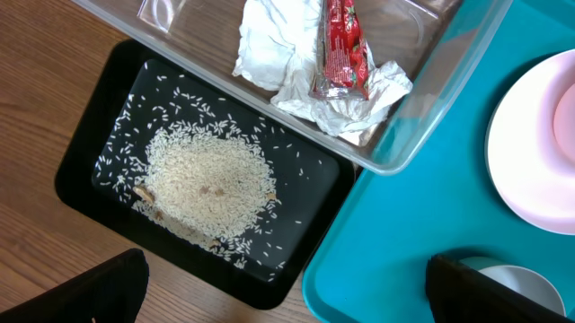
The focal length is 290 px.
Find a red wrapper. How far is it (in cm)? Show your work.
Location: (342, 73)
Edge pixels: (317, 49), (367, 49)
Span in pixels = 367 - 317 = 50 px
Real span ~ 4.5 cm
Distance = focal length * real span / span in pixels = 290 * 4.5 / 50 = 26.1 cm
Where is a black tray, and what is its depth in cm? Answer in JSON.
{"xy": [262, 294], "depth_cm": 32.8}
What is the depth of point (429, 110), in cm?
21.7
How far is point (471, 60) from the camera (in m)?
0.21
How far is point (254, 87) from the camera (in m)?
0.30
